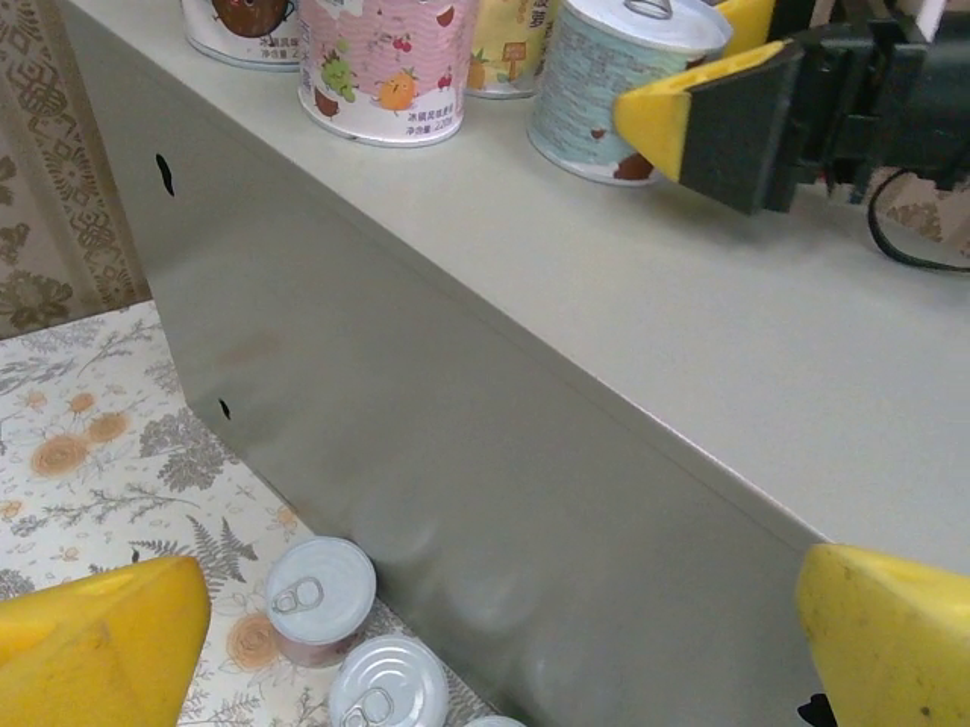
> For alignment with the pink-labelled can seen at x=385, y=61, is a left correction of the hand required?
Yes.
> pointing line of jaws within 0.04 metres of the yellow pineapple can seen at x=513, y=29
No.
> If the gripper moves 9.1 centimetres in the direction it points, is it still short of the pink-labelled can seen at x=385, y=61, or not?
Yes.
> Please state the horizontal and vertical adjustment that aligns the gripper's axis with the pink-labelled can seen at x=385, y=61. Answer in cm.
4.3 centimetres left, then 7.8 centimetres up.
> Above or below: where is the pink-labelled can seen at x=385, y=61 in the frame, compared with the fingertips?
Above.
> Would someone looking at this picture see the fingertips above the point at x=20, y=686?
Yes.
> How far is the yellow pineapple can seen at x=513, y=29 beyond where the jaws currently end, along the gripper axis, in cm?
25.3 centimetres.
